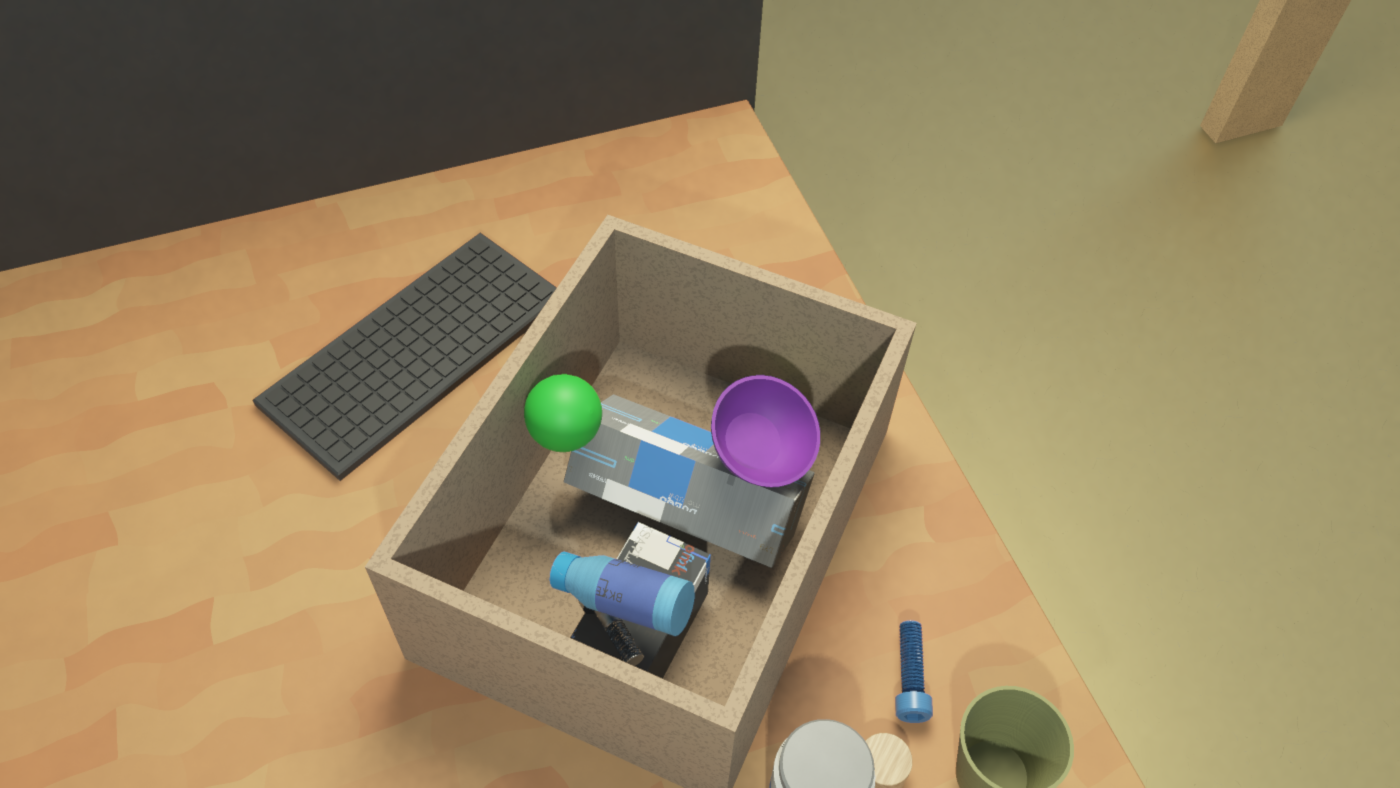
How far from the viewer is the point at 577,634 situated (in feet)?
3.155

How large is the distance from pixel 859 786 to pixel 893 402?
384 millimetres

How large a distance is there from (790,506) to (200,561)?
1.748ft

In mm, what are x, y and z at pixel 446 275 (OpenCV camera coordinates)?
(-267, -125, 1259)

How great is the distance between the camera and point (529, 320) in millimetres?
1232

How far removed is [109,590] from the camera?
41.67 inches

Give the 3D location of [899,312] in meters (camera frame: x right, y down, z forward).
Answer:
(0.353, -0.144, 2.117)

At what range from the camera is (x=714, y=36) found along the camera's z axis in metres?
1.362

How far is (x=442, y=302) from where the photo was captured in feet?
4.060

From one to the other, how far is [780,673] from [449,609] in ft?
0.962

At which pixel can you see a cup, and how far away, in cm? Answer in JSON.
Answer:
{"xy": [1013, 741], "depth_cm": 98.4}

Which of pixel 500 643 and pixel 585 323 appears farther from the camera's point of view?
pixel 585 323

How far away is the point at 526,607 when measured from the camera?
3.464ft

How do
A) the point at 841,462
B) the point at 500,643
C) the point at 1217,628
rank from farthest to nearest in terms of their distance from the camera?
the point at 1217,628, the point at 841,462, the point at 500,643

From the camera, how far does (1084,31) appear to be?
2.590 meters

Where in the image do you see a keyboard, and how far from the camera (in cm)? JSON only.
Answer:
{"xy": [406, 355], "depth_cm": 119.7}

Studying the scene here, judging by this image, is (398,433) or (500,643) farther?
(398,433)

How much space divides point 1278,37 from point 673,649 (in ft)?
5.965

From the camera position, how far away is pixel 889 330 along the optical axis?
104.1 cm
